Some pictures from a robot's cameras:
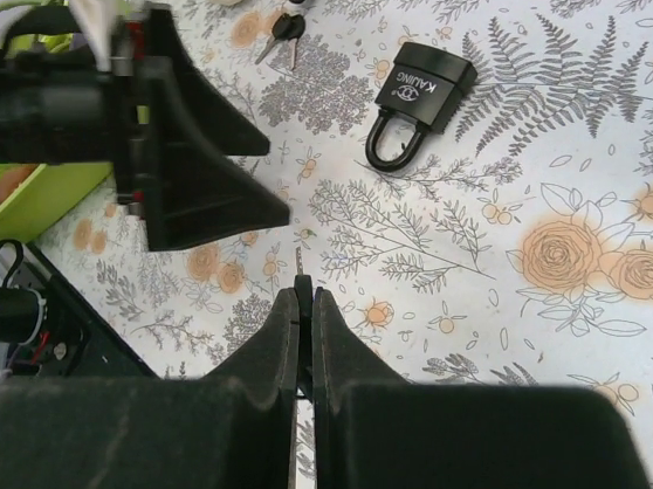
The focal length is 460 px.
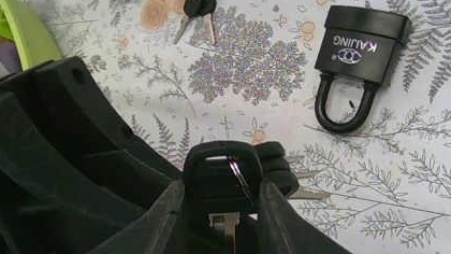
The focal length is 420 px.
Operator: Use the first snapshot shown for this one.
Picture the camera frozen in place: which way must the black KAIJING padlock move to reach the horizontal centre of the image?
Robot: left
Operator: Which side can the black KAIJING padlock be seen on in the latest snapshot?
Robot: right
